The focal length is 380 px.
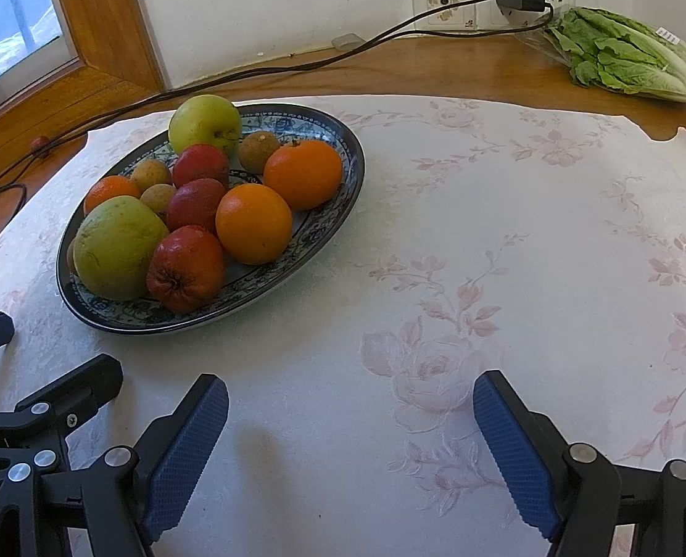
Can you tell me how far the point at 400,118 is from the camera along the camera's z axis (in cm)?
25.1

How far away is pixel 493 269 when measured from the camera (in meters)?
0.15

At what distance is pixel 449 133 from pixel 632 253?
0.14 m

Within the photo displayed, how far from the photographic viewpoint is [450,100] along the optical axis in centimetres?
26.5

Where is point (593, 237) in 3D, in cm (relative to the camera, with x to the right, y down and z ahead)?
(12.2, -2.0, 15.7)

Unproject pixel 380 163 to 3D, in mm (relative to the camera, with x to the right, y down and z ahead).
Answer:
(22, -68, 216)

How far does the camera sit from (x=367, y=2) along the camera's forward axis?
0.39 meters

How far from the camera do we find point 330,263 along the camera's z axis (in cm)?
17.0

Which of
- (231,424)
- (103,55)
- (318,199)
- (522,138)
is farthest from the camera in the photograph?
(103,55)

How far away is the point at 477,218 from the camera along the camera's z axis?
0.578 ft

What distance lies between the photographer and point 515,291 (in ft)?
0.48

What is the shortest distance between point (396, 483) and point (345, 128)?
0.586 feet

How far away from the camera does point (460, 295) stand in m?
0.15

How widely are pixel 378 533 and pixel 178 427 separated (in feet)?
0.22

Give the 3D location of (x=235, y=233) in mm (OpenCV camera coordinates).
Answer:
(-43, -18, 150)

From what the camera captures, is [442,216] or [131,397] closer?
[131,397]

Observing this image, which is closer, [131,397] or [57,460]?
[57,460]

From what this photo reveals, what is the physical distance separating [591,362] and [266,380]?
123 millimetres

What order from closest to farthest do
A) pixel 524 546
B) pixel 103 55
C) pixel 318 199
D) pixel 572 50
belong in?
1. pixel 524 546
2. pixel 318 199
3. pixel 572 50
4. pixel 103 55

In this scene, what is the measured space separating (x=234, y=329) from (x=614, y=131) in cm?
29.2

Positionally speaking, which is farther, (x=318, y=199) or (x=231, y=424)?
(x=318, y=199)

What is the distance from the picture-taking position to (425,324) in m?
0.14

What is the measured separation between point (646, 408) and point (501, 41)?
464mm
